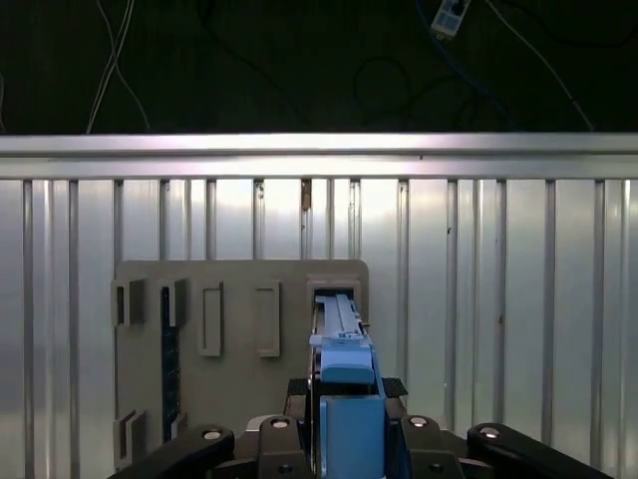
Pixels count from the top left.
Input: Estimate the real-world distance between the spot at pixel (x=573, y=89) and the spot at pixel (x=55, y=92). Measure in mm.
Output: About 1544 mm.
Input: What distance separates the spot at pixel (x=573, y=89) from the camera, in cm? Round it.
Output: About 113 cm.
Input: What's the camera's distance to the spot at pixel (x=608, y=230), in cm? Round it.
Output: About 32 cm.
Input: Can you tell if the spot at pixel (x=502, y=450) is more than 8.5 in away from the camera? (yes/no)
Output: No.
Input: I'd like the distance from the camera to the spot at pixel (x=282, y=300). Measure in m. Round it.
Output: About 0.32 m.
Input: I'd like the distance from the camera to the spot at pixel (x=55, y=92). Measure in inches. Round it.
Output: About 47 in.
